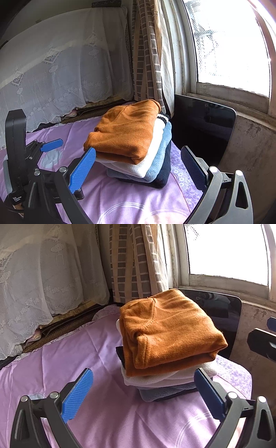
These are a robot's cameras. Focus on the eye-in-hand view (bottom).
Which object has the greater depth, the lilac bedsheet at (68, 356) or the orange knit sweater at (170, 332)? lilac bedsheet
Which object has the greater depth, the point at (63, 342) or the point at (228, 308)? point at (63, 342)
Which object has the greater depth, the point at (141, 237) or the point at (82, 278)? point at (82, 278)
